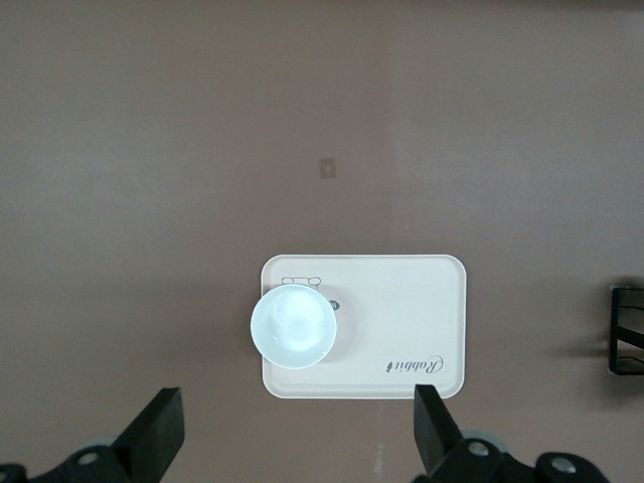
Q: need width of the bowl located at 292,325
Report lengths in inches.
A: 4.7 inches.
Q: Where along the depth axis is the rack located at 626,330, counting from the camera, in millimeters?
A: 562 millimeters.
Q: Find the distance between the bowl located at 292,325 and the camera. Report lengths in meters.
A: 0.581 meters.
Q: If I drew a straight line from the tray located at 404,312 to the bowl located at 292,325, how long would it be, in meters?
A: 0.170 meters.
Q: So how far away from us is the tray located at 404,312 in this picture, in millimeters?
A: 592 millimeters.
